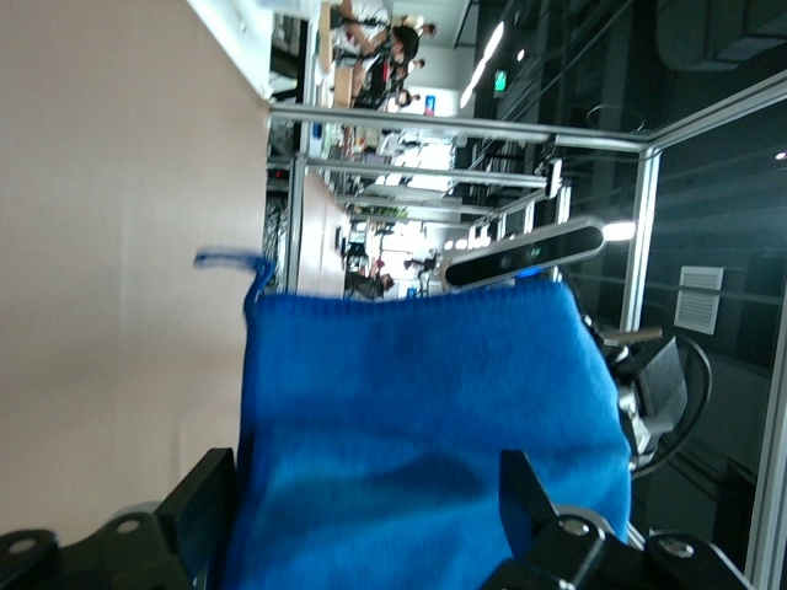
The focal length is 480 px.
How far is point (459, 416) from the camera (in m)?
0.167
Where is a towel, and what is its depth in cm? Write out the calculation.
Location: (418, 430)
Endpoints: (241, 420), (619, 420)
Size in the image = 619 - 241 = 378 px
True size ≈ 13.1 cm
Distance from the camera = focal length × true size / size in the image = 480 × 13.1 / 378 = 16.6 cm
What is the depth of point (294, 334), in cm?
16.4
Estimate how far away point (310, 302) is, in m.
0.169
